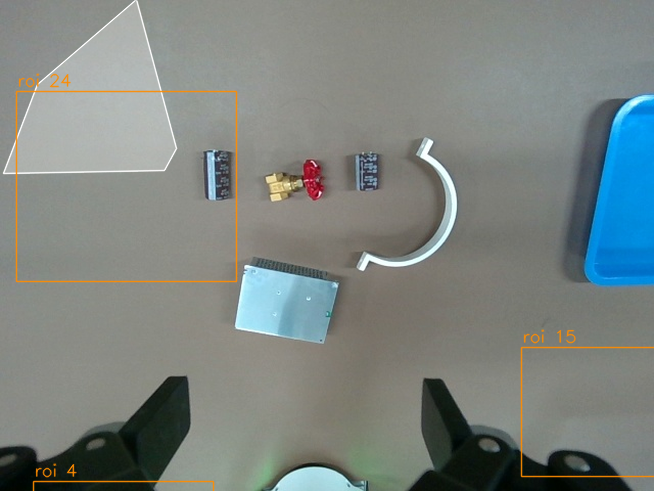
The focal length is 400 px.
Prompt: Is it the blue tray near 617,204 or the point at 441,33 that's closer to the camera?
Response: The point at 441,33, I think.

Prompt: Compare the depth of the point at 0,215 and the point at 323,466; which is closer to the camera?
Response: The point at 0,215 is in front.

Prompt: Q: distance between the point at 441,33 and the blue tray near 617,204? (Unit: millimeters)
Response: Straight line: 353mm.

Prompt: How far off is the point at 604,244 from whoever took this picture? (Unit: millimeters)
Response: 587mm, roughly.

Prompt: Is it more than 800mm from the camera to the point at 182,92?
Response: No

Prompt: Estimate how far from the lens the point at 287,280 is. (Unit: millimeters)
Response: Somewhere near 541mm.

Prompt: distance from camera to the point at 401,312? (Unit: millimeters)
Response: Roughly 605mm.

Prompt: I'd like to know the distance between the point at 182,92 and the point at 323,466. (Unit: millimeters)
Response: They're about 629mm apart.

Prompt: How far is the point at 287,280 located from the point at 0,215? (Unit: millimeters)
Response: It's about 398mm.

